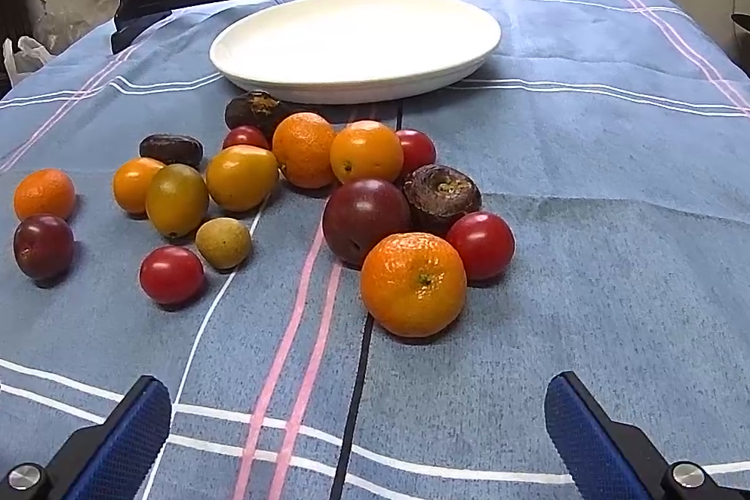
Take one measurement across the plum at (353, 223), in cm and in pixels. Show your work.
True span ≈ 4.1 cm
Edges: (327, 244), (399, 189)
Span in the image = √((399 − 327)² + (244 − 189)²) = 91 px
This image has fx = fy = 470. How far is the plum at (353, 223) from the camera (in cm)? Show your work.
Distance = focal length × true span / span in the image = 470 × 4.1 / 91 = 21.2 cm
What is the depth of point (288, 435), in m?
0.152
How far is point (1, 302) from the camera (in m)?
0.221
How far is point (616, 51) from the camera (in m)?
0.394
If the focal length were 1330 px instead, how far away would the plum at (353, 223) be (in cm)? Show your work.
Distance = focal length × true span / span in the image = 1330 × 4.1 / 91 = 59.9 cm
